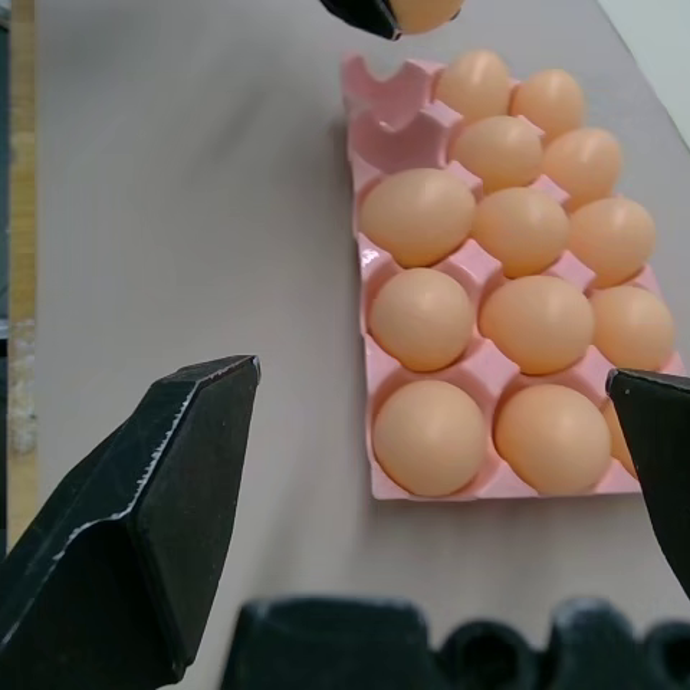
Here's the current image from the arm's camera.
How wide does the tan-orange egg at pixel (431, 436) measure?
0.040 metres.
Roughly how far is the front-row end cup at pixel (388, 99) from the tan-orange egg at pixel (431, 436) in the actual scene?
0.198 metres.
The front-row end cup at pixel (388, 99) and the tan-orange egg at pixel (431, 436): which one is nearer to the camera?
The tan-orange egg.
